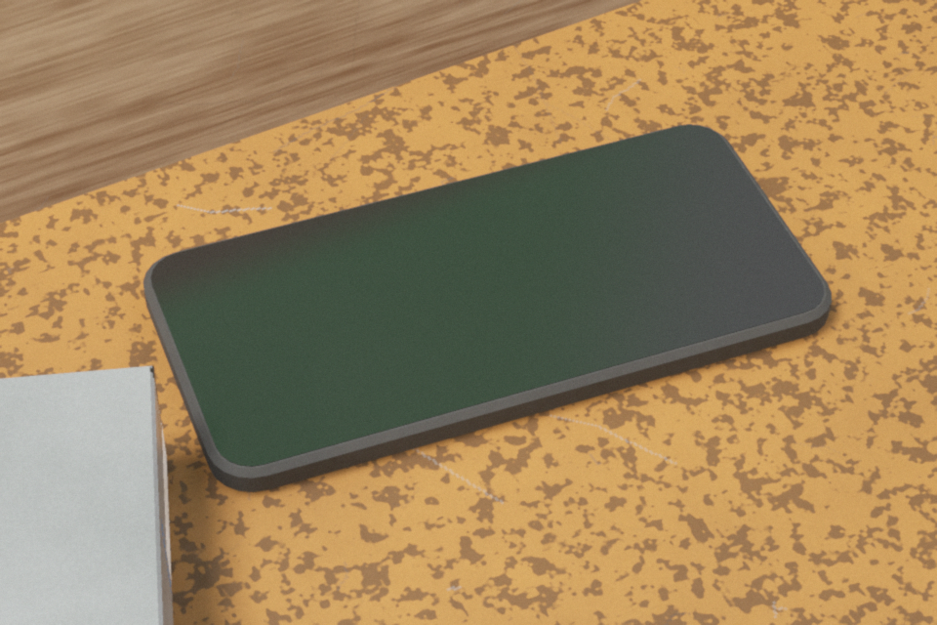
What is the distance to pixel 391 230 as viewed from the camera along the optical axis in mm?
523

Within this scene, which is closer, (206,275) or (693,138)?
(206,275)

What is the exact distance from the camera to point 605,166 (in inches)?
21.27

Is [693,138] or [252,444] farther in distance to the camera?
[693,138]

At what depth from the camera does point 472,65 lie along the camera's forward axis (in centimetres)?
58.0

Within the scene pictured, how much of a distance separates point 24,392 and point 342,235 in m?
0.100

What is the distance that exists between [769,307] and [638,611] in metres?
0.090

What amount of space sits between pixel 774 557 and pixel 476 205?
0.120 m

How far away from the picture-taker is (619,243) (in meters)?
0.521

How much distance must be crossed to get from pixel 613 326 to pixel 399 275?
5.3cm

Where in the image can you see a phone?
[476, 304]

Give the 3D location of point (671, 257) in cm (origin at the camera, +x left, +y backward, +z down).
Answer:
(-4.9, -51.8, -1.3)

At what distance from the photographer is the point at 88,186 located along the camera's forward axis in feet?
2.299

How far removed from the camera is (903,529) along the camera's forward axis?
1.548 ft

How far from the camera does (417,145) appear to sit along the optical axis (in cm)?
55.7

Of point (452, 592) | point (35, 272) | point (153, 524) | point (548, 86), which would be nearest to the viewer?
point (153, 524)

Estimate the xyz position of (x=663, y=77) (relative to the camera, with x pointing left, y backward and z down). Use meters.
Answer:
(-0.052, -0.577, -0.063)

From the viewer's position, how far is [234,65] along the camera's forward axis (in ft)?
2.291
